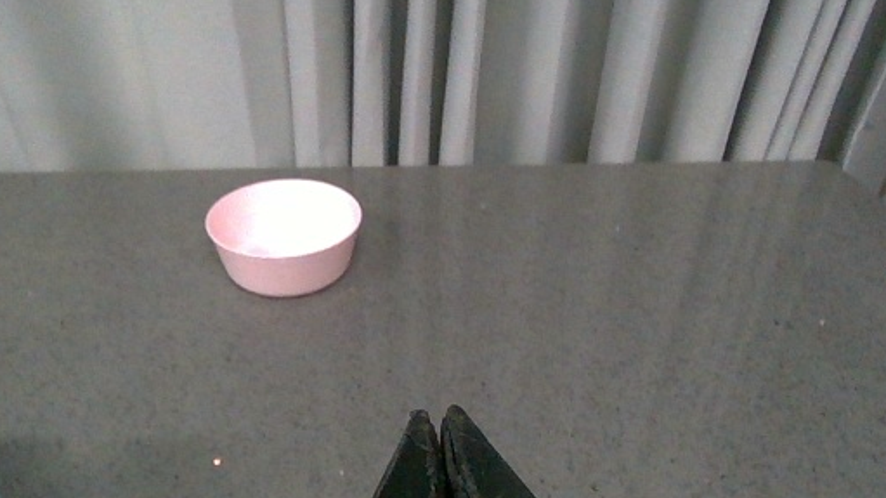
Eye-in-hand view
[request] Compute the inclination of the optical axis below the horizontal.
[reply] ~32 degrees
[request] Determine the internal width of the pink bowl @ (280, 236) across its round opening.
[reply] ~11.2 cm
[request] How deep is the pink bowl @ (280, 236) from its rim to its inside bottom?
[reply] ~4.1 cm
